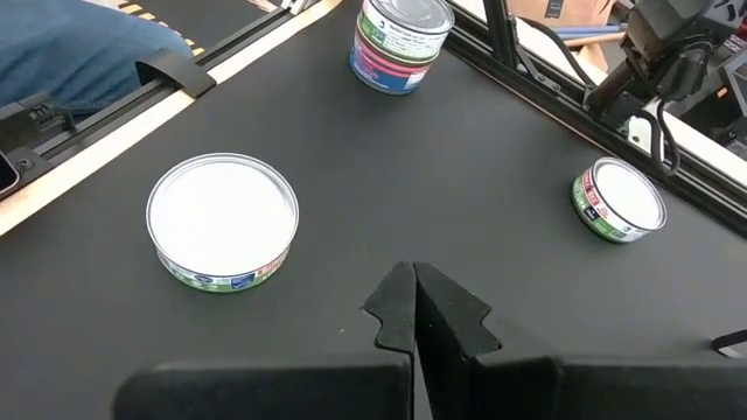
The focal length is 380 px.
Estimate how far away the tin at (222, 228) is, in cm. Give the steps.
Actual size ≈ 8.8 cm
Edges: (222, 153), (222, 292)
Apparent size = 292 − 153 = 139 px
Distance = focal length × actual size / apparent size = 380 × 8.8 / 139 = 24.1 cm
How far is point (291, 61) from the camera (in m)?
0.360
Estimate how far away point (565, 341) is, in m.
0.295
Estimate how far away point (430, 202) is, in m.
0.324
